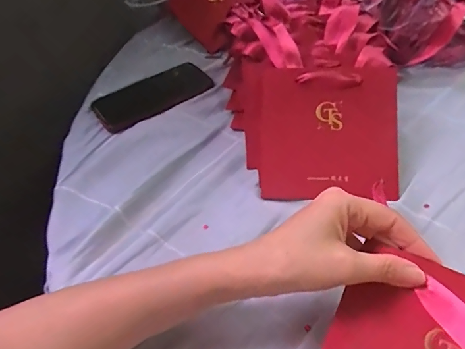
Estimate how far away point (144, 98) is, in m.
0.53
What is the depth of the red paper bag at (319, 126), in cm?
39.9
